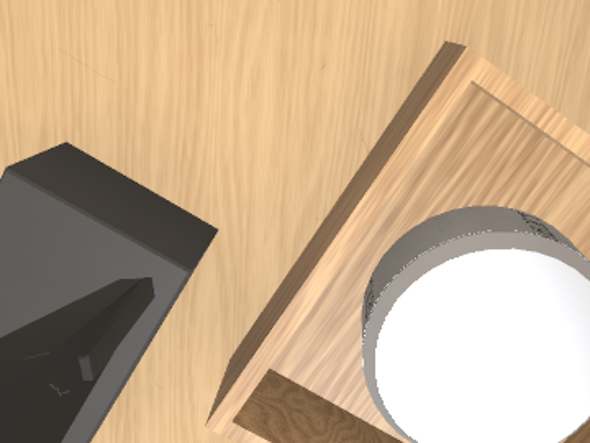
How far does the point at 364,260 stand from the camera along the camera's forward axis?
217mm

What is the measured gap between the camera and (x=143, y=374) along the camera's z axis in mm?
244

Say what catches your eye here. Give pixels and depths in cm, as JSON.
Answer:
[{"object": "box", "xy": [58, 258], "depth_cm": 18.8}, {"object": "tray", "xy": [538, 179], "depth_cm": 20.2}, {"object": "can", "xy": [489, 335], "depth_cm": 18.4}]

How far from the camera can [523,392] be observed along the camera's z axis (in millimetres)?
189

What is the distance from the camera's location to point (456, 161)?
20.3cm

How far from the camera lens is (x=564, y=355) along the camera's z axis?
183mm

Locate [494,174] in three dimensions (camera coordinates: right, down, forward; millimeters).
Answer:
(69, -16, 203)

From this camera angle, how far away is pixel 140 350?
0.195m

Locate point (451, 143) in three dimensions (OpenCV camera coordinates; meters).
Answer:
(0.053, -0.026, 0.201)

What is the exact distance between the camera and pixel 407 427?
0.197 metres

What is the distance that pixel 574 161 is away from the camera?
19.8cm
